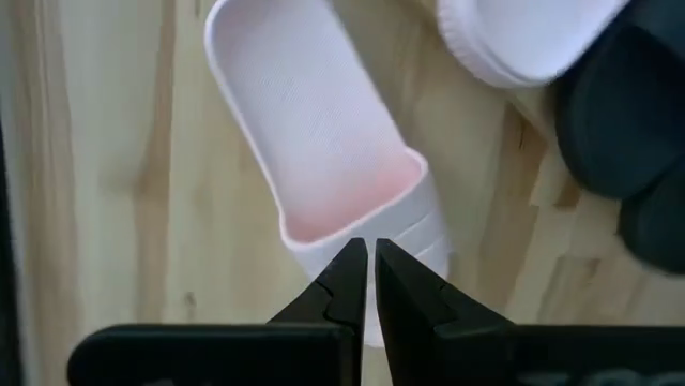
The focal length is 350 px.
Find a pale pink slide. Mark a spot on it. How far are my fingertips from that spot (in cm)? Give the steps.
Where the fingertips would meet: at (376, 257), depth ≈ 11.0 cm
Pale pink slide: at (320, 128), depth ≈ 21.8 cm
Forward = object depth - fingertip depth = 21.8 - 11.0 = 10.8 cm
Right of the fingertips ≈ -2.5 cm
Down from the fingertips ≈ -6.2 cm
Distance = √(forward² + right² + down²) = √(10.8² + (-2.5)² + (-6.2)²) = 12.7 cm
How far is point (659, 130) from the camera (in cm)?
18.9
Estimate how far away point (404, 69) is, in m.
0.228
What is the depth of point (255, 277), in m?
0.268
